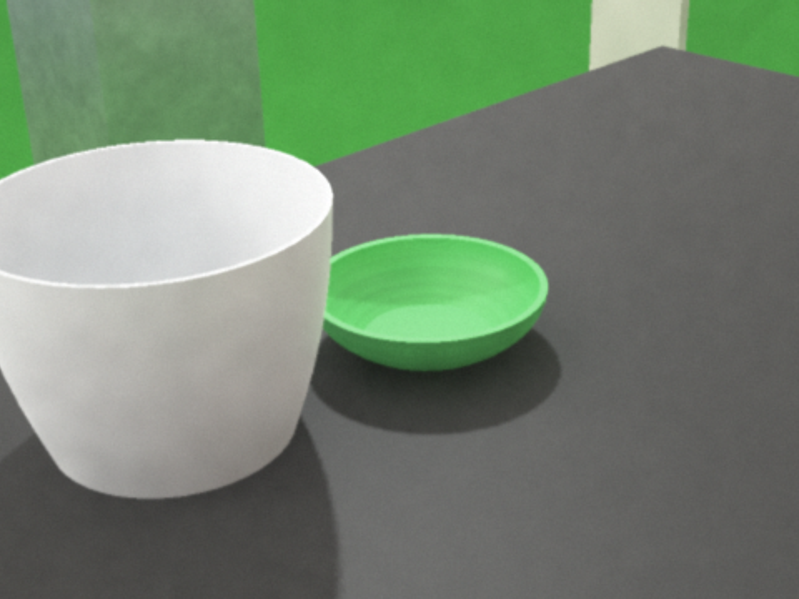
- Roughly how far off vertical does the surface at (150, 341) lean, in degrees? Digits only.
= 6
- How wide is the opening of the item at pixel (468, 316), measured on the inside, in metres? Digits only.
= 0.134
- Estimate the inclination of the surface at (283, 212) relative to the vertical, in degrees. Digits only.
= 6
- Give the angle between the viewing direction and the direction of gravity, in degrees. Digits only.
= 63
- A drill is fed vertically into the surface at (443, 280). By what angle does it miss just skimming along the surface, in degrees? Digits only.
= 49
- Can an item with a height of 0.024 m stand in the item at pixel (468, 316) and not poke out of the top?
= yes
